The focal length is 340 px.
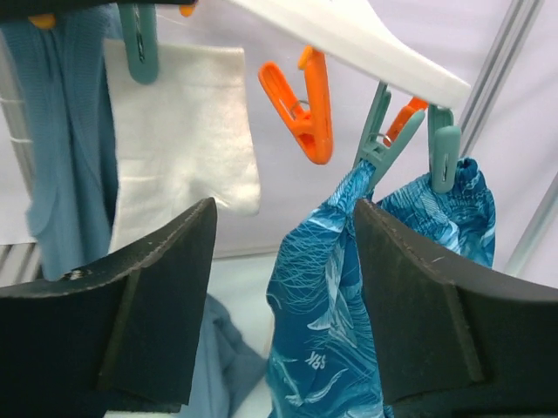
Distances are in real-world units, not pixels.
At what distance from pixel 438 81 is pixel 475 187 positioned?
0.089 m

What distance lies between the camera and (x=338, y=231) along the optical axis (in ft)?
0.584

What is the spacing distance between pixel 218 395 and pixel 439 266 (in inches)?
15.13

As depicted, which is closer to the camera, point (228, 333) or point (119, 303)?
point (119, 303)

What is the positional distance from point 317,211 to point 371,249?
2.46 inches

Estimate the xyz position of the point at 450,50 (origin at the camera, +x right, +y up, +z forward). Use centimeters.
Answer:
(26.3, 26.0, 54.3)

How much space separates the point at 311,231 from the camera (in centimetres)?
17.8

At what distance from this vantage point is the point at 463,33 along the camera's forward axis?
0.533 m

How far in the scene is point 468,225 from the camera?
0.791 feet

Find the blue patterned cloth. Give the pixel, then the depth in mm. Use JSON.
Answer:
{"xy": [349, 305], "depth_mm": 208}

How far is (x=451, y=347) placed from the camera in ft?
0.221

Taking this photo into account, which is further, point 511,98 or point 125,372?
point 511,98

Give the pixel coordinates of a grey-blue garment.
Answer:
[61,131]

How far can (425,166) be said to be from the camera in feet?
2.085

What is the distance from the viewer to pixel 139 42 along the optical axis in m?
0.145

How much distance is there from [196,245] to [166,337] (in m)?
0.034

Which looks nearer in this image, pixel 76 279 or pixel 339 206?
pixel 76 279

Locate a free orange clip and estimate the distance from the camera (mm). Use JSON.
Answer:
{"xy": [320, 109], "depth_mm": 183}

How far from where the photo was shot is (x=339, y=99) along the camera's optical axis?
1.737 ft

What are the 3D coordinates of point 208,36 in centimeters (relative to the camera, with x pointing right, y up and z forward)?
(-9.6, 22.5, 43.1)
